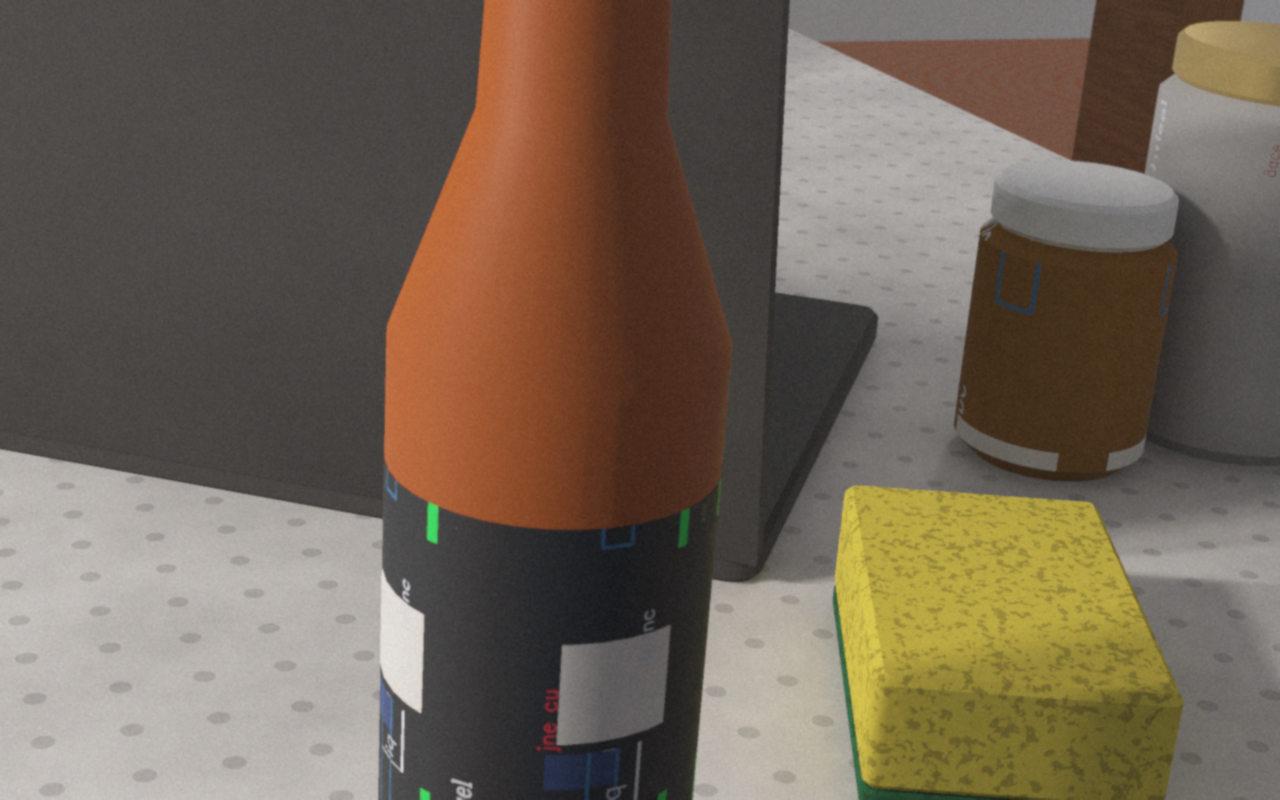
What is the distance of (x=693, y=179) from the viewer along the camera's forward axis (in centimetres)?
48.2

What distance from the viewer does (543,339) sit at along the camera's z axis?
1.003 feet

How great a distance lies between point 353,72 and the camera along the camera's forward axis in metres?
0.493

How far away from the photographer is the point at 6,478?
58.7 cm

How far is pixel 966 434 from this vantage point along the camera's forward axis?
2.125ft

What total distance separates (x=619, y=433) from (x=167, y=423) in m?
0.302

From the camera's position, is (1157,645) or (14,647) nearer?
(1157,645)

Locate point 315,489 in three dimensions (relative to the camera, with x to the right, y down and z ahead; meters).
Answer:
(-0.097, 0.027, 0.578)

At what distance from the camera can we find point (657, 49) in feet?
1.009

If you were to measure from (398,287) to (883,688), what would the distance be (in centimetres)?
17.9

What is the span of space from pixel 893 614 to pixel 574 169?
7.69 inches

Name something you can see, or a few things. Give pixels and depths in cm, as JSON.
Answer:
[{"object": "sponge", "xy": [996, 652], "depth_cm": 44.9}]

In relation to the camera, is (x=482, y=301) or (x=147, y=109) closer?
(x=482, y=301)

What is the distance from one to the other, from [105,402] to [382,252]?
4.60 inches

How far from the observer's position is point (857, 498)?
1.724 ft

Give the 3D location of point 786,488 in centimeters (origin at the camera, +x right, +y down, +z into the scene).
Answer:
(4.5, 2.7, 59.0)

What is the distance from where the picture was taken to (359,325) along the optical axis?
538 millimetres

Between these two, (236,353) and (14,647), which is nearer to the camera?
(14,647)
